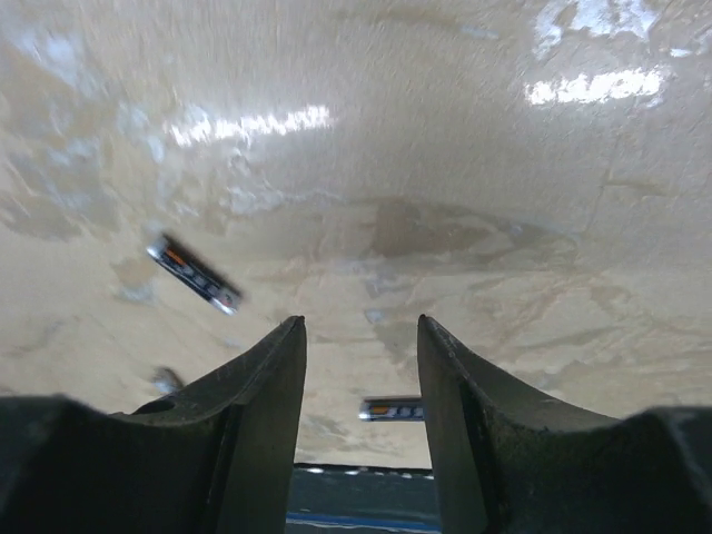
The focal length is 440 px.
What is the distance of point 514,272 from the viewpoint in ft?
0.536

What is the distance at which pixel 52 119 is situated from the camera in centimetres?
15.4

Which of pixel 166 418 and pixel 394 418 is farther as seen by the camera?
pixel 394 418

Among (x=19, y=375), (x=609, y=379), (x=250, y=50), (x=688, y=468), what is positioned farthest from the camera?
(x=19, y=375)

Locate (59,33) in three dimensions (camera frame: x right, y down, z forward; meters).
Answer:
(-0.095, -0.075, 0.135)

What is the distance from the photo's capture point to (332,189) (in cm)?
15.4

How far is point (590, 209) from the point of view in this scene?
0.473ft

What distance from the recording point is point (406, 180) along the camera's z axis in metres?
0.148

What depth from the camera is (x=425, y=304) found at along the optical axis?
0.180m

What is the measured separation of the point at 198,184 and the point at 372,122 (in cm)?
6.9

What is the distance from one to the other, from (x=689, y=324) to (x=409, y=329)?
0.353 ft

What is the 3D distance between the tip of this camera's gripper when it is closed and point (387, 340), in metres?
0.049

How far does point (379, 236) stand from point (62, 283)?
156 mm

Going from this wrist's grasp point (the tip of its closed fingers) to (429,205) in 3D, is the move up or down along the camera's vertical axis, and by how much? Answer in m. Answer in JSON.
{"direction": "up", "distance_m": 0.042}

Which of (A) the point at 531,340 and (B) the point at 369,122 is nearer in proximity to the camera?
(B) the point at 369,122

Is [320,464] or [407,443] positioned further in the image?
[320,464]

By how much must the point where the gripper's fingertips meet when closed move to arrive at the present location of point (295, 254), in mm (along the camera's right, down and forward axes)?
(-26, -26, 25)

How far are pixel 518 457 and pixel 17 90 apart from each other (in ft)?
0.620

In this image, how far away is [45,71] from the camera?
0.143 metres

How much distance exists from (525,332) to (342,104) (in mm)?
116

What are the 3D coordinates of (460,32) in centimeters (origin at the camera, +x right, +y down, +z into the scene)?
(2.6, -6.6, 11.9)

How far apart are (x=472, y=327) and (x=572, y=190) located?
0.069 m

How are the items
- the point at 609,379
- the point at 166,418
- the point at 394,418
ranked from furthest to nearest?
1. the point at 394,418
2. the point at 609,379
3. the point at 166,418

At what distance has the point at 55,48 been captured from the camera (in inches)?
5.43

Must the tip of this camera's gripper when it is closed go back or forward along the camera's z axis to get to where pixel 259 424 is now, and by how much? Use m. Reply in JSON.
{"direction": "back", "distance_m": 0.065}

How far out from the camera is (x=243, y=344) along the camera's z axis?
0.212 meters

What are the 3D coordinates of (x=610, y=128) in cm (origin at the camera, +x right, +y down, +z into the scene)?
(7.2, -4.3, 12.8)
